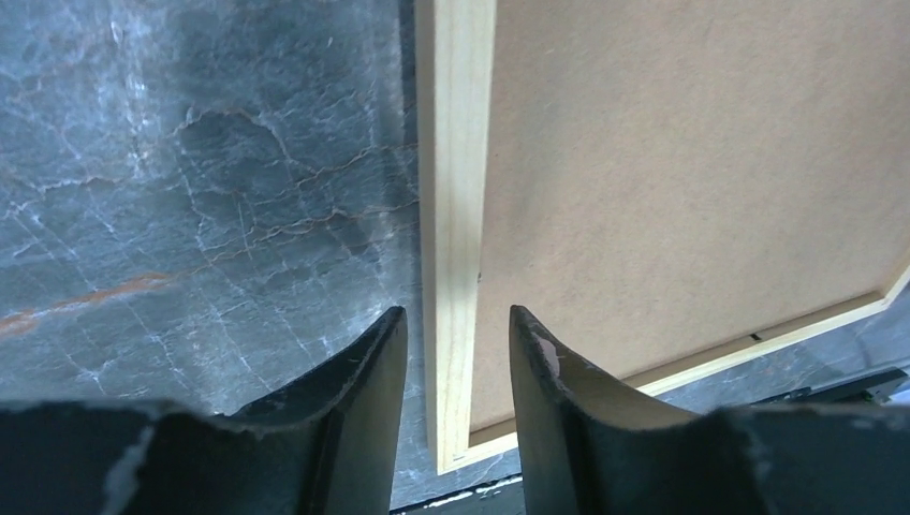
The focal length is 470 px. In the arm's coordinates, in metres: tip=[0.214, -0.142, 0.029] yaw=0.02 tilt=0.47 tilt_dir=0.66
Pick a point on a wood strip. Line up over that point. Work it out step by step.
Wood strip: pixel (450, 144)
Spot straight below the gripper: (447, 302)
Gap right in the image ≈ 0.001 m
Gap up in the image ≈ 0.055 m
Image right, in the arm's axes = (cos(yaw), sin(yaw)) = (cos(0.02), sin(0.02)) = (1.000, 0.020)
Image up, in the arm's axes = (-sin(yaw), cos(yaw)) = (-0.020, 1.000)
Move = gap right · image right + gap up · image up = 0.001 · (1.000, 0.020) + 0.055 · (-0.020, 1.000) = (0.000, 0.055) m
Target = tip + move = (0.214, -0.142) + (0.000, 0.055) = (0.214, -0.087) m
Length of the move = √(0.000² + 0.055²) = 0.055 m
Lined up to begin with (within 0.02 m)? 0.055 ≥ 0.02, so no
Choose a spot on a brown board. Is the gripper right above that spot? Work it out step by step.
Brown board: pixel (696, 197)
Spot straight below the gripper: (447, 302)
Gap right in the image ≈ 0.110 m
Gap up in the image ≈ 0.013 m
Image right, in the arm's axes = (cos(yaw), sin(yaw)) = (cos(0.02), sin(0.02)) = (1.000, 0.020)
Image up, in the arm's axes = (-sin(yaw), cos(yaw)) = (-0.020, 1.000)
Move = gap right · image right + gap up · image up = 0.110 · (1.000, 0.020) + 0.013 · (-0.020, 1.000) = (0.110, 0.015) m
Target = tip + move = (0.214, -0.142) + (0.110, 0.015) = (0.324, -0.127) m
Length of the move = √(0.110² + 0.015²) = 0.111 m
Lined up (within 0.02 m)? 0.111 ≥ 0.02, so no
